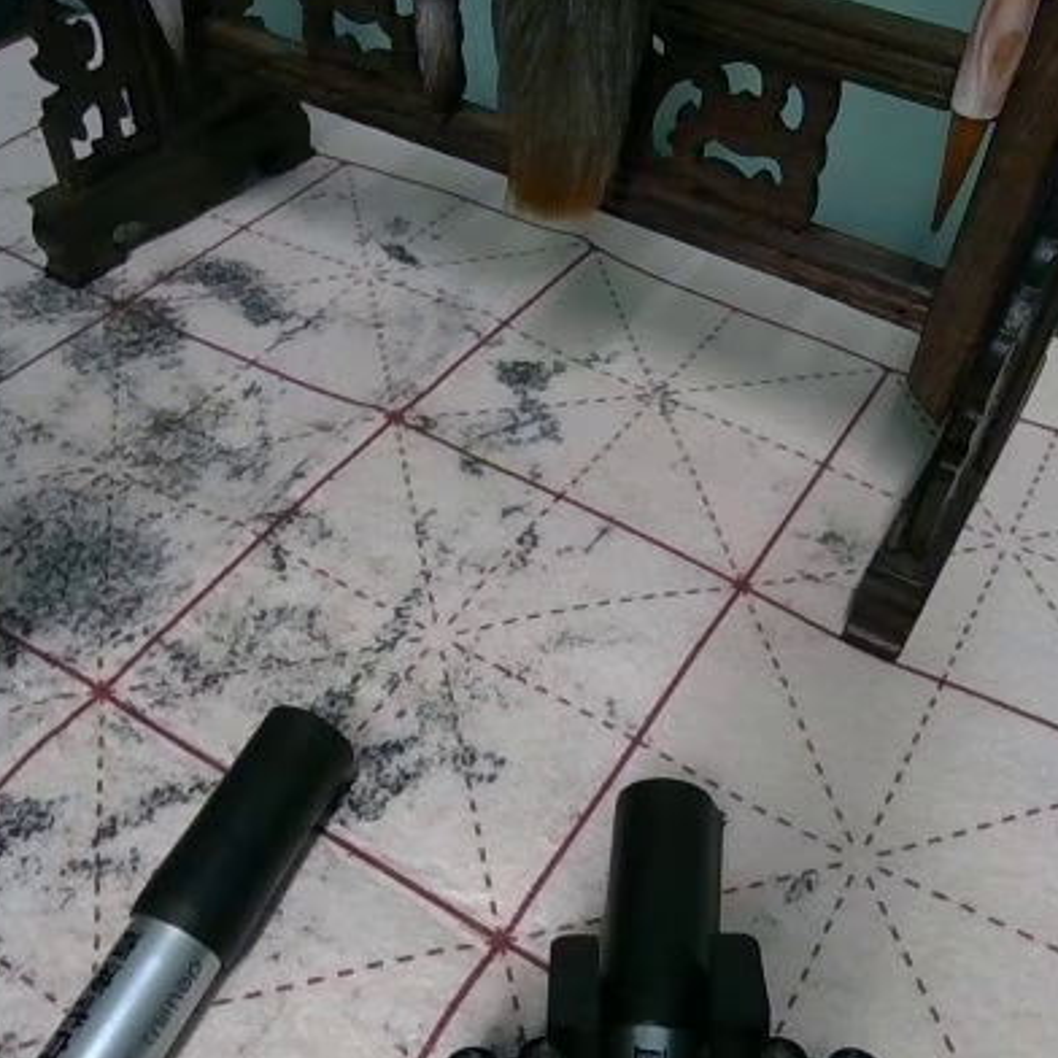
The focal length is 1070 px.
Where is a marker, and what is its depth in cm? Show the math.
Pixel: (217, 886)
Edge pixels: (88, 986), (173, 1043)
Apparent size = √((173 - 88)² + (1043 - 986)²) = 102 px
True size ≈ 1.6 cm
Distance = focal length × true size / apparent size = 1070 × 1.6 / 102 = 16.8 cm
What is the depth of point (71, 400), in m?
0.274
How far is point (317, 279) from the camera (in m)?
0.312
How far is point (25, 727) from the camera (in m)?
0.212
